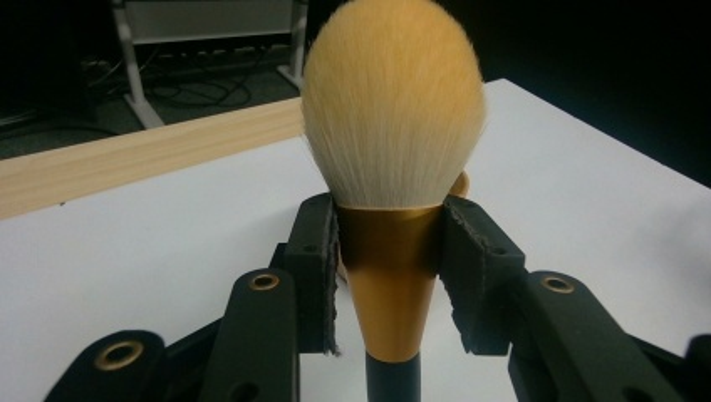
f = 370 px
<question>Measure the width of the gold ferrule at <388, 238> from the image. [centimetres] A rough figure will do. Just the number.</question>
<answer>2</answer>
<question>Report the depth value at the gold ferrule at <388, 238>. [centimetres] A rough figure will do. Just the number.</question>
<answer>9</answer>
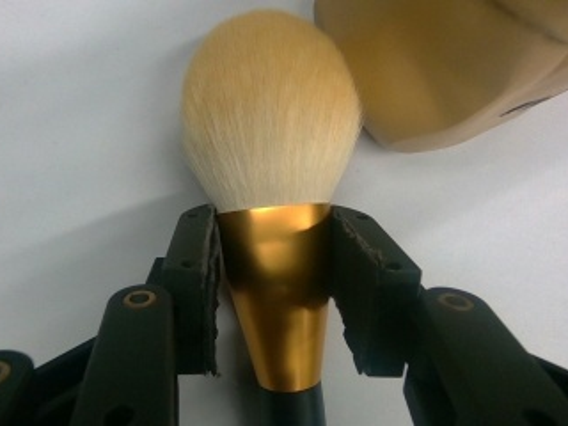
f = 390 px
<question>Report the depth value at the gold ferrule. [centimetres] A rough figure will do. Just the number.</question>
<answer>8</answer>
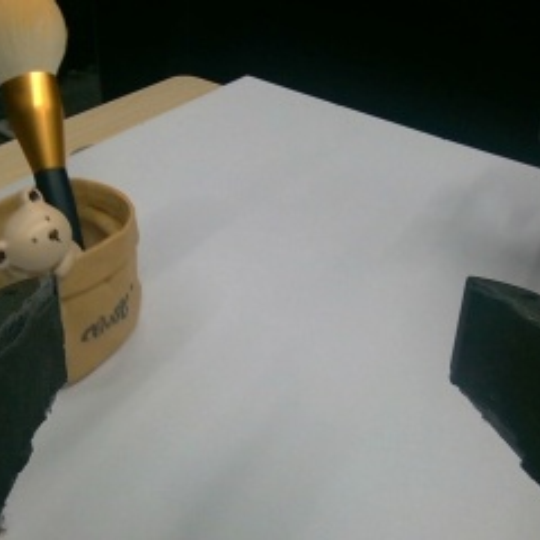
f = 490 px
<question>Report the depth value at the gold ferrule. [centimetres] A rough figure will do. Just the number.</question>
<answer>24</answer>
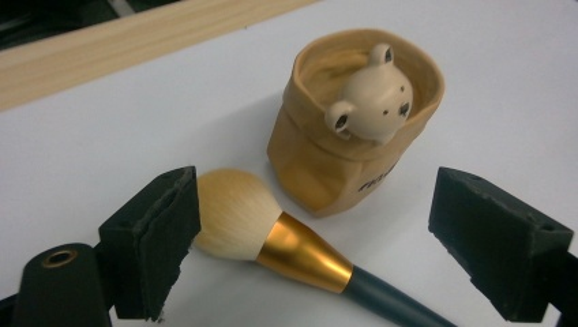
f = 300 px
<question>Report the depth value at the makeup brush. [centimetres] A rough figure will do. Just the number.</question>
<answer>15</answer>
